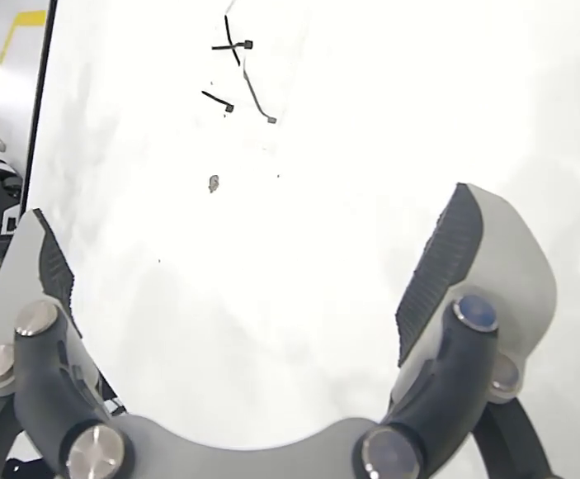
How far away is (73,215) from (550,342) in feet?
1.514

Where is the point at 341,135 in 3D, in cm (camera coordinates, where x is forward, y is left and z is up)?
(21.9, -2.9, 5.7)

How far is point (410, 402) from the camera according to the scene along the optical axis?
73mm

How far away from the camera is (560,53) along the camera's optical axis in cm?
14.9

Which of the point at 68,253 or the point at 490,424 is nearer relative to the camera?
the point at 490,424

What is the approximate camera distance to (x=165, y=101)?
0.326 m

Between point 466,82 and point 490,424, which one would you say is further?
point 466,82

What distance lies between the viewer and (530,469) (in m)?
0.079

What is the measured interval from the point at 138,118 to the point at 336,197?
0.230 m

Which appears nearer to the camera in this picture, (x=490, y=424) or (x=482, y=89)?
(x=490, y=424)

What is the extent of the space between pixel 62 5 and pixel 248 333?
0.492 metres

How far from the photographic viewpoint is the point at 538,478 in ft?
0.252

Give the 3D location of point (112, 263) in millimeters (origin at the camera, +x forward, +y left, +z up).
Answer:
(400, 176, -26)

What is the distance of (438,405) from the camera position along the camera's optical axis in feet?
0.231

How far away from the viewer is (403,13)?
187 millimetres

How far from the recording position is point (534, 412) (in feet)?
0.567

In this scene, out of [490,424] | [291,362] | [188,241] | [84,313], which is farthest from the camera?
[84,313]

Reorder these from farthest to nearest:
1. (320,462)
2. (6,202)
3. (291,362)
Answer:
(6,202), (291,362), (320,462)

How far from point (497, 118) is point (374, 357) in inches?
5.08

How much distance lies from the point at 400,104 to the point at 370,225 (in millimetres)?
64

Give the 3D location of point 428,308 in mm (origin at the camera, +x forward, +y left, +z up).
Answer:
(90, -29, -14)

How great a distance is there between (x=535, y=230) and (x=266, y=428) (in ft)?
0.644

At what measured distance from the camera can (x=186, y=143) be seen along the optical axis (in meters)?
0.311
